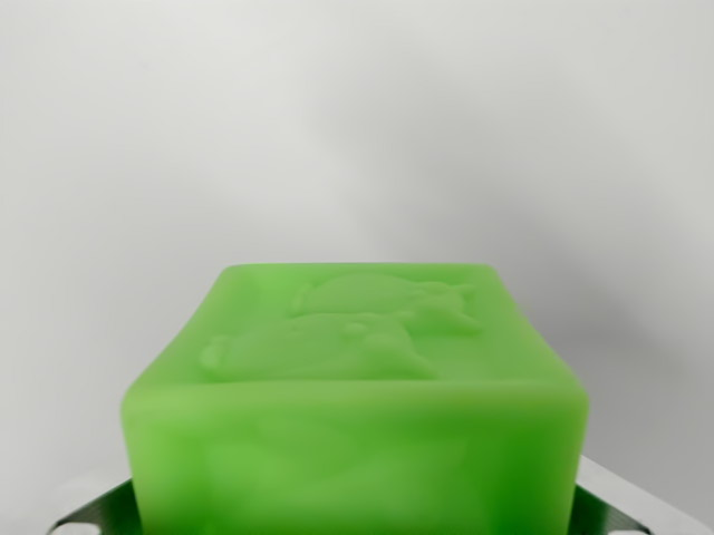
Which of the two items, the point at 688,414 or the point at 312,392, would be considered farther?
the point at 688,414

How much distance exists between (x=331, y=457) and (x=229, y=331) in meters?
0.024

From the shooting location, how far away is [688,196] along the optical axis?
269 millimetres

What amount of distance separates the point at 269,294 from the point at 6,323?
0.816ft

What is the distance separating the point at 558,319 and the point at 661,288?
0.052m

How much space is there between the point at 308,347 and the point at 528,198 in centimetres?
21.4

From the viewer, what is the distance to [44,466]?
0.303 meters

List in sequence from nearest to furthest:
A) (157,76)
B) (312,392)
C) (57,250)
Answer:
(312,392)
(157,76)
(57,250)

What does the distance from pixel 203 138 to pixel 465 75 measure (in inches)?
4.80

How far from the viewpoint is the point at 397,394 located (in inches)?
2.70

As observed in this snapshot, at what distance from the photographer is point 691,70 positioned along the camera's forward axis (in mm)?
253

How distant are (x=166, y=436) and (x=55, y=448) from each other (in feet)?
0.919

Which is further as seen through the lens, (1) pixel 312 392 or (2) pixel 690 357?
(2) pixel 690 357

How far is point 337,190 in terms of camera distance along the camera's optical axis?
0.872ft

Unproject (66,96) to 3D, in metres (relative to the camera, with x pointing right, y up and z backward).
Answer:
(-0.133, 0.077, -0.253)

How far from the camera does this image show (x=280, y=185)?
265 mm

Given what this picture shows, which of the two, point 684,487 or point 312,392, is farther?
point 684,487

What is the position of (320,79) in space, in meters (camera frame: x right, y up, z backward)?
(-0.020, 0.085, -0.252)

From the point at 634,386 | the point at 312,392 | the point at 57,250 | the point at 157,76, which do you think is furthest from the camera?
the point at 634,386

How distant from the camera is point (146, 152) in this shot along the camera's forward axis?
26.0 centimetres

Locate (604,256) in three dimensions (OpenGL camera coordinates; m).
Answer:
(0.116, 0.006, -0.276)

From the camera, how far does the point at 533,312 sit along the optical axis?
282mm

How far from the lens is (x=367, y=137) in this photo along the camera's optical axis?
0.260 meters
